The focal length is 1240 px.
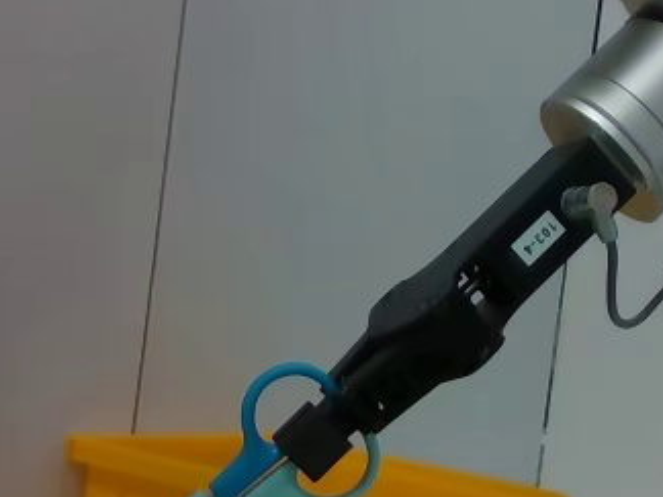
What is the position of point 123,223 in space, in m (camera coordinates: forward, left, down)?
(0.581, 0.095, -0.011)

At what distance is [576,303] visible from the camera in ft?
2.949

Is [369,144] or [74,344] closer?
[74,344]

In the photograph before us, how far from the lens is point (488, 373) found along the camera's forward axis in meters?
0.841

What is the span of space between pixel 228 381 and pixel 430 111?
22.4 centimetres

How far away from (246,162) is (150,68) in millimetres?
77

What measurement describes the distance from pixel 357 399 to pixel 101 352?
7.67 inches

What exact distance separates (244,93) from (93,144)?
0.324 feet

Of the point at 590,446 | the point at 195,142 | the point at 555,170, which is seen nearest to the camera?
the point at 555,170

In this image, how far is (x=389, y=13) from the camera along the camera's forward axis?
72.2 cm

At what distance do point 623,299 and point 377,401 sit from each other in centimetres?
50.0

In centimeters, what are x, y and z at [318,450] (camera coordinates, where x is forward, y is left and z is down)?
(41.9, 0.5, 6.9)

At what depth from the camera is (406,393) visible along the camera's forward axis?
419 mm

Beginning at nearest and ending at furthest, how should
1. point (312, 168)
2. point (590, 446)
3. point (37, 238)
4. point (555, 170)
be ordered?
point (555, 170)
point (37, 238)
point (312, 168)
point (590, 446)

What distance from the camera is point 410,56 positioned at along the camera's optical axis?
0.741 m

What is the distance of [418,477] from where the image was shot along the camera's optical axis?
0.598 meters

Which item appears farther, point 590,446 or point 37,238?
point 590,446

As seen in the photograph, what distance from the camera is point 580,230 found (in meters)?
0.420

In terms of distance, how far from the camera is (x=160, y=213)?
598 mm

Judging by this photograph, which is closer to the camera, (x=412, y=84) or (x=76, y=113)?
(x=76, y=113)

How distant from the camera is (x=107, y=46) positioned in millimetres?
567

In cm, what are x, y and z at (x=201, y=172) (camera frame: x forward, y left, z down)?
(61.6, 6.3, -3.7)

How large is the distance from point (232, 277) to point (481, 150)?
0.239 metres
